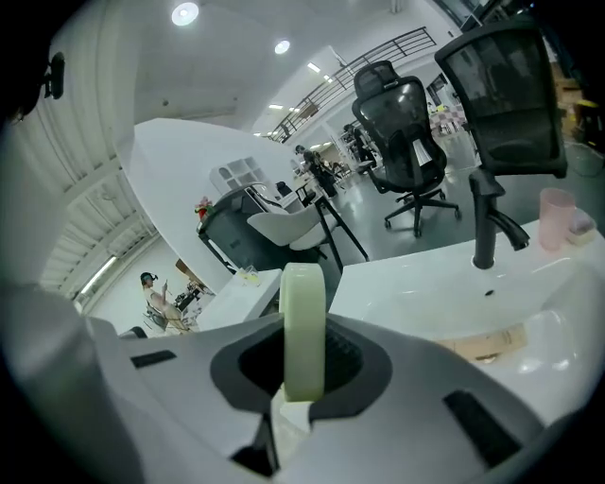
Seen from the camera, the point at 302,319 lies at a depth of 76 millimeters.
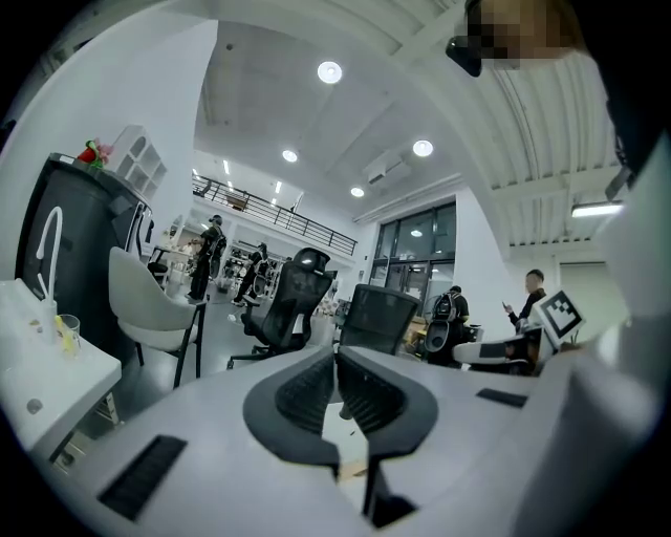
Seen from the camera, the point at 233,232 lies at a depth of 5069 millimeters.
